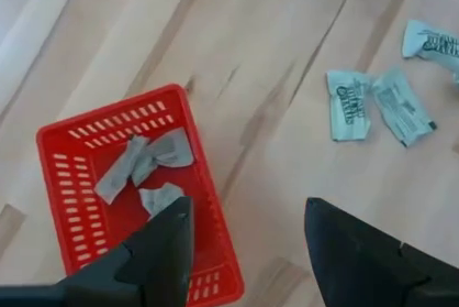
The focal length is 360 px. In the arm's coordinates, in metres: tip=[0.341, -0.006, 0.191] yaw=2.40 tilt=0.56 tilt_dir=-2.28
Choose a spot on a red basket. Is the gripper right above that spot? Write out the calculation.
Red basket: pixel (81, 142)
Going straight down, the gripper lands at: (236, 222)
Gap right in the picture ~ -0.124 m
Gap up in the picture ~ 0.064 m
Picture right, in the arm's axes = (cos(yaw), sin(yaw)) = (cos(2.40), sin(2.40)) = (-0.737, 0.675)
Picture up, in the arm's axes = (-sin(yaw), cos(yaw)) = (-0.675, -0.737)
Move = gap right * picture right + gap up * picture up = -0.124 * (-0.737, 0.675) + 0.064 * (-0.675, -0.737) = (0.048, -0.131) m
New position = tip + move = (0.341, -0.006) + (0.048, -0.131) = (0.389, -0.137) m
Length of the move = sqrt(0.048**2 + (-0.131)**2) = 0.140 m
Lined up (within 0.02 m)? 0.140 >= 0.02, so no
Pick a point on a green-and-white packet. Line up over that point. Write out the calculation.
Green-and-white packet: pixel (411, 124)
Going straight down, the gripper lands at: (236, 222)
Gap right in the picture ~ 0.142 m
Gap up in the picture ~ 0.076 m
Picture right, in the arm's axes = (cos(yaw), sin(yaw)) = (cos(2.40), sin(2.40)) = (-0.737, 0.675)
Picture up, in the arm's axes = (-sin(yaw), cos(yaw)) = (-0.675, -0.737)
Move = gap right * picture right + gap up * picture up = 0.142 * (-0.737, 0.675) + 0.076 * (-0.675, -0.737) = (-0.156, 0.040) m
New position = tip + move = (0.341, -0.006) + (-0.156, 0.040) = (0.185, 0.034) m
Length of the move = sqrt((-0.156)**2 + 0.040**2) = 0.161 m
Lined up already (within 0.02 m)? 0.161 >= 0.02, so no
